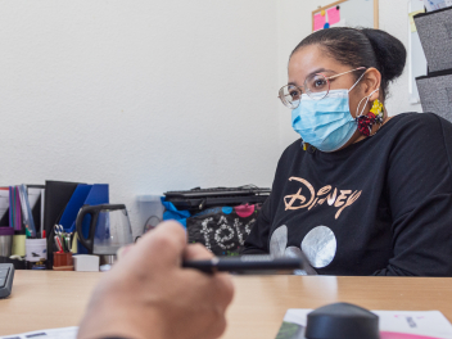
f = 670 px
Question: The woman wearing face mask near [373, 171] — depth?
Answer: 1458 mm

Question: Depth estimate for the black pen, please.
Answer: 639 mm

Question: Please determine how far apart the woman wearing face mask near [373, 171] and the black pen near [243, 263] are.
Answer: 890 mm

